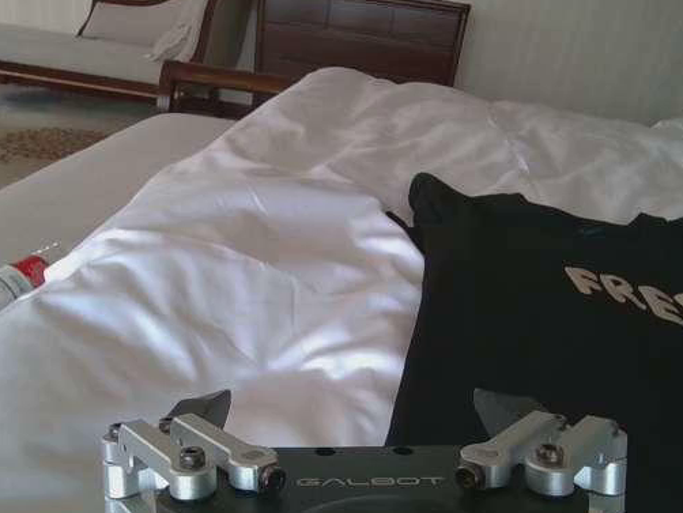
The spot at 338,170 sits 2.2ft from the camera.
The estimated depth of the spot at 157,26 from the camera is 11.2ft.
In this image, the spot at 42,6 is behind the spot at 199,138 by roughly 6.9ft.
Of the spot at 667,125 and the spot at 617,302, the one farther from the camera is the spot at 667,125.
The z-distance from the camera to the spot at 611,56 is 11.1ft.
